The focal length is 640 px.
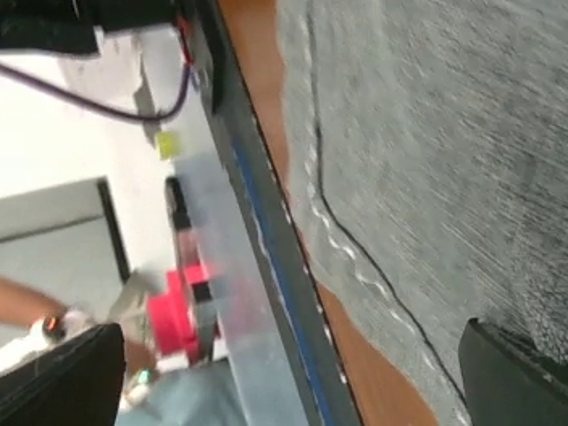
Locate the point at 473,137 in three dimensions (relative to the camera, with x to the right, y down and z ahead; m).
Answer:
(0.044, -0.017, 0.149)

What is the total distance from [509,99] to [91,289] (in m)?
2.510

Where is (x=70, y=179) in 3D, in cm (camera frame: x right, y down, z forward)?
(-84.9, -12.8, 254.7)

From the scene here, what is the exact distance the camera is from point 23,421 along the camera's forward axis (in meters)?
0.090

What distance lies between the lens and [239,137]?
421mm

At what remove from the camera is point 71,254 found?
8.444 ft

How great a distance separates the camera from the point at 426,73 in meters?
0.165

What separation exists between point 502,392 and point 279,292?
0.289m

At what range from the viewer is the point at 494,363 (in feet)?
0.398

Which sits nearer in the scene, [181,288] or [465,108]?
[465,108]

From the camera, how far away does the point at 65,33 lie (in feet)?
1.408

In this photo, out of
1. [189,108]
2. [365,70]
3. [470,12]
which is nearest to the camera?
[470,12]

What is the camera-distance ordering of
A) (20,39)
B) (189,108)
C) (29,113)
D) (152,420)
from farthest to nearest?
(29,113) → (152,420) → (189,108) → (20,39)

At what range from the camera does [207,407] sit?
3.588 ft

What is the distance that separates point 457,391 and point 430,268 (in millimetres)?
39

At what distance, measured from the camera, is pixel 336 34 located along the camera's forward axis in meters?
0.218

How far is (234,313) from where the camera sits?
0.661 metres

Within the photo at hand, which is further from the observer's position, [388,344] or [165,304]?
[165,304]

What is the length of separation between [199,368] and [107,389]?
3.387 ft

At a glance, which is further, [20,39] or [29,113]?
[29,113]

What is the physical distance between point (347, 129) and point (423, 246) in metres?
0.062

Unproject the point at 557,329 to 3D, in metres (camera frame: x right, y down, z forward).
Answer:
(0.057, 0.024, 0.130)

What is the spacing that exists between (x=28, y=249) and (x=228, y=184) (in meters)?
2.322
